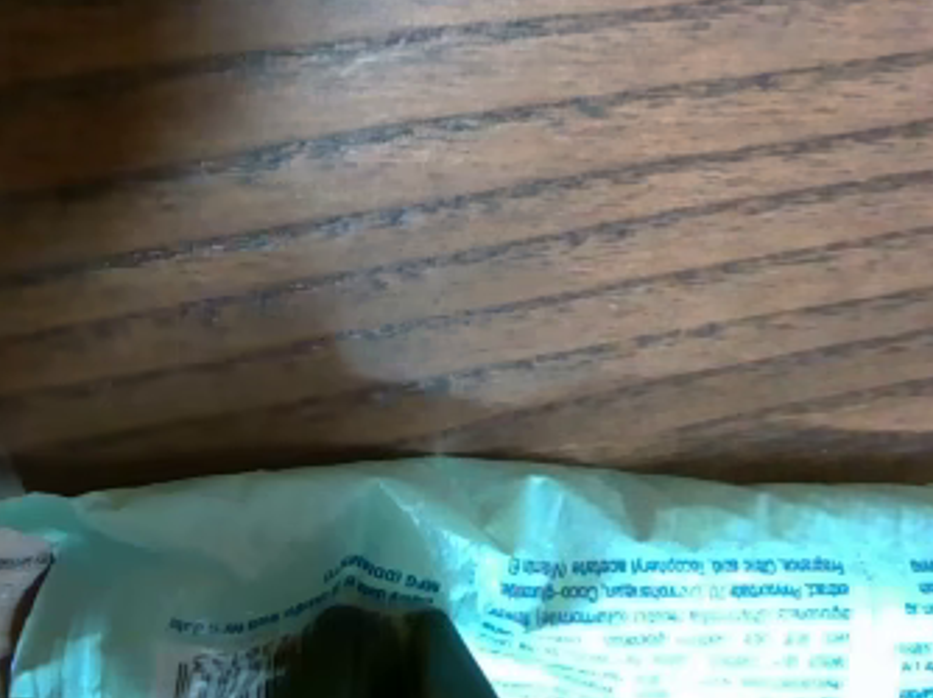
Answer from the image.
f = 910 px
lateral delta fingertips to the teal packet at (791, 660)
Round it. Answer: I'd say 4 cm to the right.
